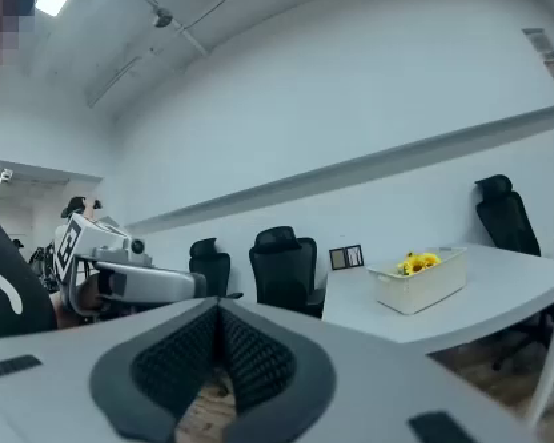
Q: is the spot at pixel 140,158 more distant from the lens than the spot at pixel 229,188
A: Yes.
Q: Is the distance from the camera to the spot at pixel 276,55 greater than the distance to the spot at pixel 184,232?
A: No.
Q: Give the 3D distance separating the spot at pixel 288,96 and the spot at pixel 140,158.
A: 5.5 feet.
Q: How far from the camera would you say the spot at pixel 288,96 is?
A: 4.6 feet.
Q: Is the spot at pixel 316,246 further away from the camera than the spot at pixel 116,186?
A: No.
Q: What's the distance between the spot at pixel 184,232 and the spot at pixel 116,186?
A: 3.9 feet.
